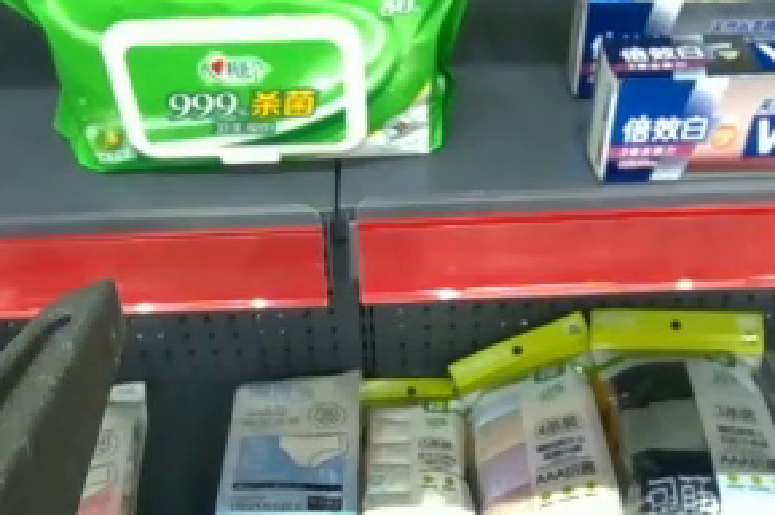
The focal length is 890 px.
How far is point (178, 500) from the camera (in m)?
0.823
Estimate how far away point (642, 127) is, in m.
0.407
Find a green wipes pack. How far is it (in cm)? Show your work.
Position in the image: (250, 41)
Endpoints: (53, 53), (457, 29)
Size in pixels = √((457 - 53)² + (53 - 29)²) = 405 px
Physical size ≈ 18.5 cm
Depth = focal length · physical size / size in pixels = 890 · 18.5 / 405 = 40.7 cm
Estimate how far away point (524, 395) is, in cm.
82.1
